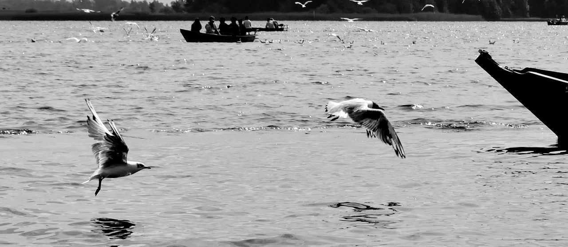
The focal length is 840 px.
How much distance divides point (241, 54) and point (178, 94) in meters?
24.0

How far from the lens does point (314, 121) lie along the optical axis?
59.4 feet

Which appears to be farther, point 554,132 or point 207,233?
point 554,132

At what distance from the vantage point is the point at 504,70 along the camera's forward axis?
14.4 metres

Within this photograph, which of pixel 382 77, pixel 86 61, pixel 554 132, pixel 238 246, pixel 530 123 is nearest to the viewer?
pixel 238 246

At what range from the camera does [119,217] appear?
8852mm

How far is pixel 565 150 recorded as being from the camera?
13430 mm

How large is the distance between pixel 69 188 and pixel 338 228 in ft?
12.1

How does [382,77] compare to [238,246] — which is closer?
[238,246]

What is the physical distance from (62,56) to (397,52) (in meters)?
21.8

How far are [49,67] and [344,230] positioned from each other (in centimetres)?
2882

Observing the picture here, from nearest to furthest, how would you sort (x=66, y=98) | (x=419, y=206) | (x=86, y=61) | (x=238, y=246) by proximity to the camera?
1. (x=238, y=246)
2. (x=419, y=206)
3. (x=66, y=98)
4. (x=86, y=61)

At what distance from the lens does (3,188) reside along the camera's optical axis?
10367 mm

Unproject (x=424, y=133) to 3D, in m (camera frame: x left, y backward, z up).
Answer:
(-2.76, -16.38, -0.19)

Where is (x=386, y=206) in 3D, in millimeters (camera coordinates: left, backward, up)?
(-1167, -9492, -940)

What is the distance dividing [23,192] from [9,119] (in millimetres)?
7941

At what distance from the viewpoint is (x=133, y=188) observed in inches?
410

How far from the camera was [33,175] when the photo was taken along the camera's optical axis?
1123 cm

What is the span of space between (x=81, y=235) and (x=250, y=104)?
13443 mm

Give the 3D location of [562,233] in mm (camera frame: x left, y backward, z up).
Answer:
(-2770, -8297, -1086)

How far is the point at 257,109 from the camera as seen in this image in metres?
20.2

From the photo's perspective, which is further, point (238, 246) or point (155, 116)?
point (155, 116)

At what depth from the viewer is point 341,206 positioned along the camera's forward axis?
31.2ft
